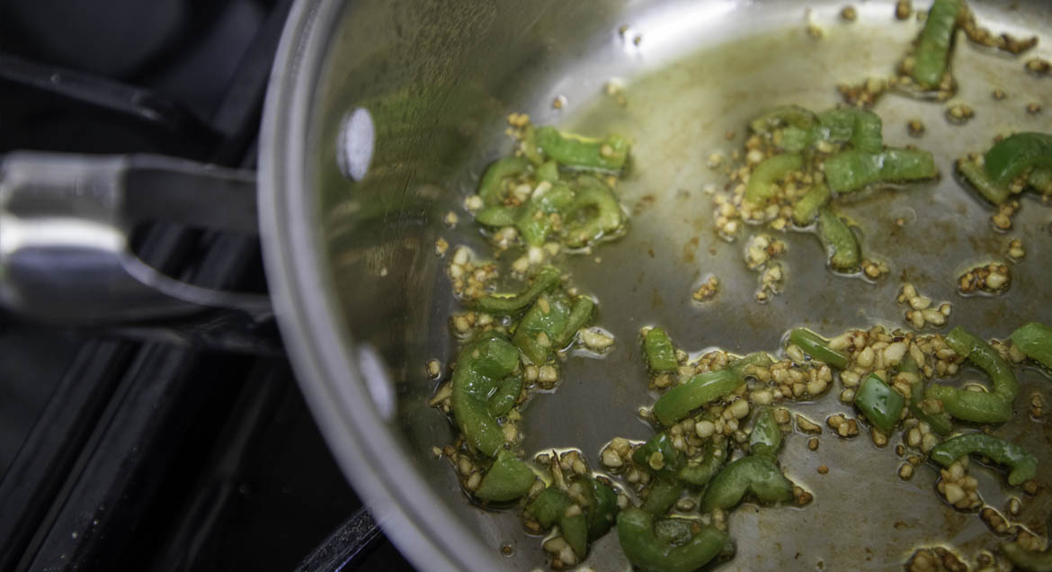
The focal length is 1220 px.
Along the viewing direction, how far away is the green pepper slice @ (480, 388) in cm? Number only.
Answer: 30.0
